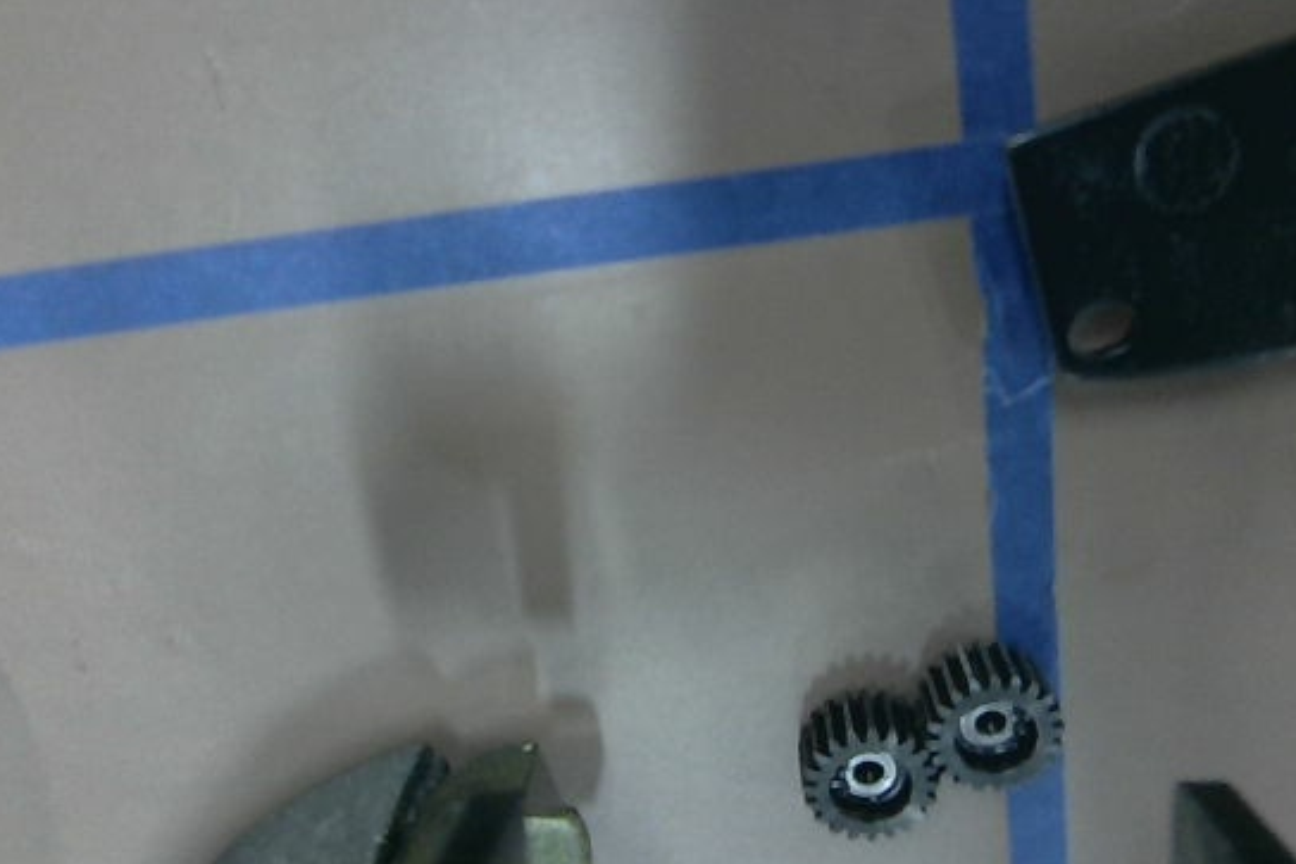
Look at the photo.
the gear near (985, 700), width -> 2.0 centimetres
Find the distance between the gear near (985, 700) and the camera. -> 16.8 centimetres
